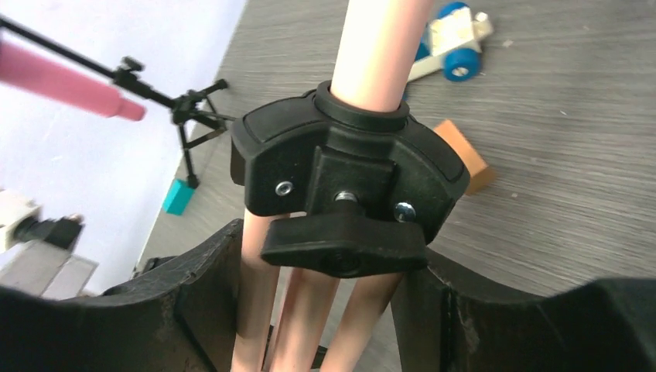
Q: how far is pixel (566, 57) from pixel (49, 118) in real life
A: 0.649 metres.
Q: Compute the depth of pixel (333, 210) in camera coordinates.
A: 0.088 metres.
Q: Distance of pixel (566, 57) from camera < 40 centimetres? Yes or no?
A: Yes.
